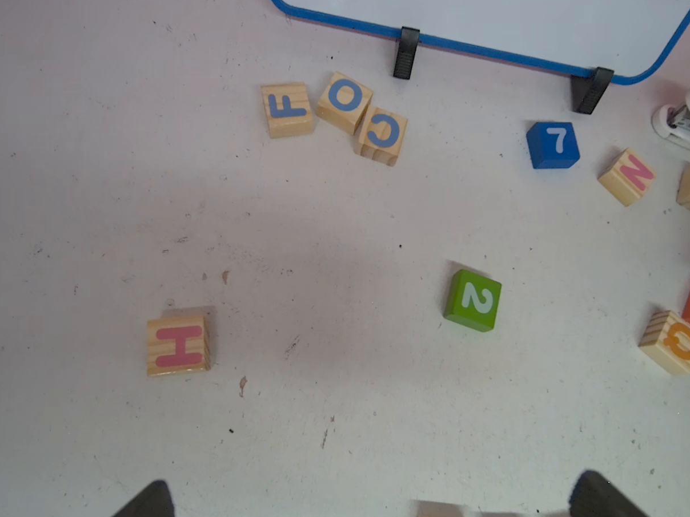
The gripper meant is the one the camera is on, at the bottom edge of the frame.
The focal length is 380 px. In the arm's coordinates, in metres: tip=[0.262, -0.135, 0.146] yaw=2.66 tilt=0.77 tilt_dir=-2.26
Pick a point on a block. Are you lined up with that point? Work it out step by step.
Block: at (178, 353)
Going straight down, the gripper lands at: (312, 448)
Gap right in the image ≈ -0.076 m
Gap up in the image ≈ 0.048 m
Image right, in the arm's axes = (cos(yaw), sin(yaw)) = (cos(2.66), sin(2.66)) = (-0.886, 0.463)
Image up, in the arm's axes = (-sin(yaw), cos(yaw)) = (-0.463, -0.886)
Move = gap right × image right + gap up × image up = -0.076 × (-0.886, 0.463) + 0.048 × (-0.463, -0.886) = (0.045, -0.078) m
Goal = tip + move = (0.262, -0.135) + (0.045, -0.078) = (0.307, -0.213) m
Distance to move = √(0.045² + (-0.078)²) = 0.090 m
Lined up (within 0.02 m)? 0.090 ≥ 0.02, so no
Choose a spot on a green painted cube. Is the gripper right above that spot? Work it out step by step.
Green painted cube: at (475, 291)
Going straight down, the gripper lands at: (312, 448)
Gap right in the image ≈ 0.100 m
Gap up in the image ≈ 0.087 m
Image right, in the arm's axes = (cos(yaw), sin(yaw)) = (cos(2.66), sin(2.66)) = (-0.886, 0.463)
Image up, in the arm's axes = (-sin(yaw), cos(yaw)) = (-0.463, -0.886)
Move = gap right × image right + gap up × image up = 0.100 × (-0.886, 0.463) + 0.087 × (-0.463, -0.886) = (-0.129, -0.031) m
Goal = tip + move = (0.262, -0.135) + (-0.129, -0.031) = (0.133, -0.166) m
Distance to move = √((-0.129)² + (-0.031)²) = 0.133 m
Lined up (within 0.02 m)? 0.133 ≥ 0.02, so no
